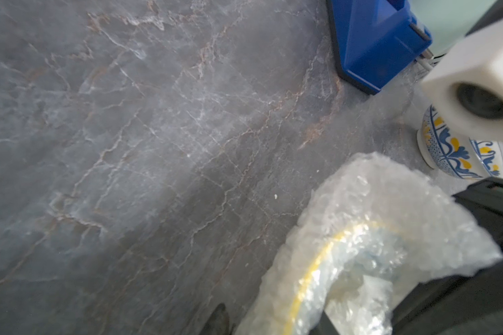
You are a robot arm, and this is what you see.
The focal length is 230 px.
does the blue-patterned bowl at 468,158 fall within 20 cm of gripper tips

No

